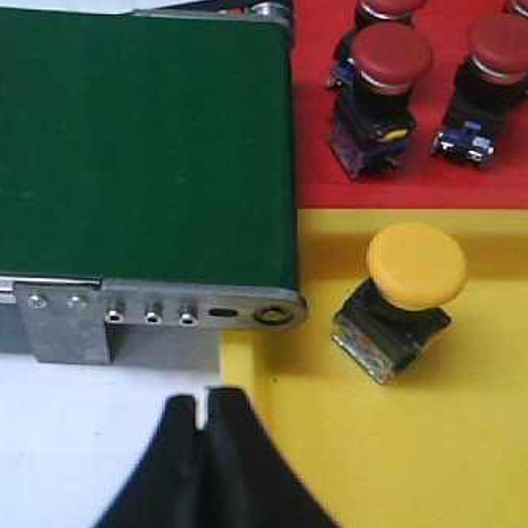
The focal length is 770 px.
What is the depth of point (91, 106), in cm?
34.3
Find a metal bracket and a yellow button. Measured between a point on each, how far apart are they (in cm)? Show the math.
Metal bracket: pixel (63, 313), depth ≈ 31.1 cm
Yellow button: pixel (415, 260), depth ≈ 29.4 cm
Offset in the image plane ≈ 13.8 cm
Depth offset = 31.1 − 29.4 = 1.7 cm
Straight-line distance = √(offset in the image plane² + depth offset²) = √(13.8² + 1.7²) = 13.9 cm
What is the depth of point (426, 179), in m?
0.414
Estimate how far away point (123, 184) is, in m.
0.320
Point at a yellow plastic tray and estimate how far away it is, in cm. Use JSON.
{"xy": [436, 464], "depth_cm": 32.8}
